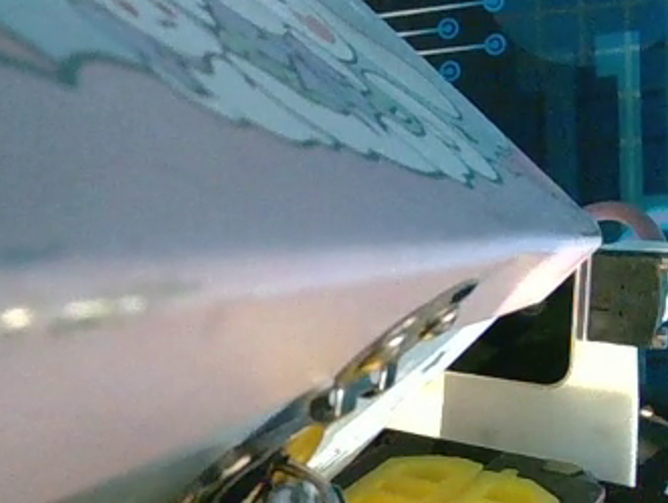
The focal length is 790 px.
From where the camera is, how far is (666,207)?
0.655 meters

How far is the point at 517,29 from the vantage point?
0.685m

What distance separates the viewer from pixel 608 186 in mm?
666

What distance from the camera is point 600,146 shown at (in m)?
0.668

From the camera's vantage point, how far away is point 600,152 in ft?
2.191

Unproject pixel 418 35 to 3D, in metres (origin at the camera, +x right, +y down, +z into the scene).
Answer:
(0.073, -0.187, 0.706)

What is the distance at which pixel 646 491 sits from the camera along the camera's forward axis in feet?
0.625

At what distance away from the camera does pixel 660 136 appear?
656 mm

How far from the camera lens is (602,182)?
667mm

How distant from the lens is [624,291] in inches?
7.53
